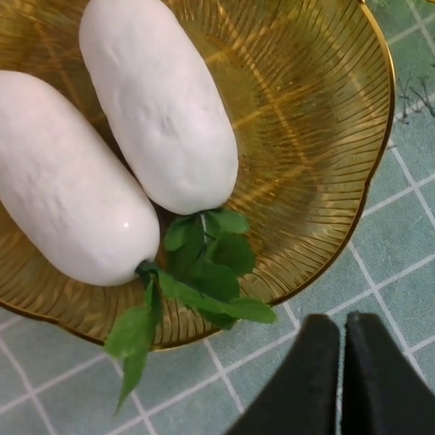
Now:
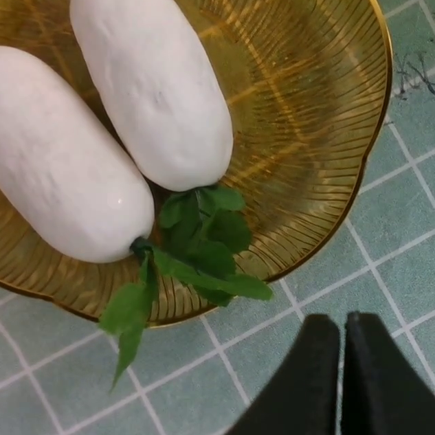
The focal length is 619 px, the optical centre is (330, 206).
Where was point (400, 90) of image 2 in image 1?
[402, 114]
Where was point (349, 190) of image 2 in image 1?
[352, 214]
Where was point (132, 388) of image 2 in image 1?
[136, 412]
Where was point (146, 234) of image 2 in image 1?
[151, 257]
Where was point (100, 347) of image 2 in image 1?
[104, 370]
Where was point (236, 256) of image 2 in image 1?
[240, 279]
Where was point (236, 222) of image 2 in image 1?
[241, 245]
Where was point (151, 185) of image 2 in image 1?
[157, 208]
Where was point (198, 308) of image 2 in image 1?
[202, 331]
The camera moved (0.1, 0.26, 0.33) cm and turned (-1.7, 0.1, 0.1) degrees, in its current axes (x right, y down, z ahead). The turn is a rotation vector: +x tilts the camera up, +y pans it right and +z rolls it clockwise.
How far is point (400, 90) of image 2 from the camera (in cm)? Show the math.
In image 1: (402, 114)
Lens distortion: small
Without the rotation = (402, 114) rotated by (1.7, -0.1, -0.1) degrees = (401, 95)
Shift in y = 95 - 90 = 5 px, too small to triangulate
Estimated depth ~ 34.7 cm
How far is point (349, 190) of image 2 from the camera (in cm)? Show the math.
In image 1: (352, 214)
Lens distortion: small
Without the rotation = (352, 214) rotated by (1.7, -0.1, -0.1) degrees = (351, 196)
Shift in y = 196 - 190 = 6 px, too small to triangulate
Estimated depth ~ 31.1 cm
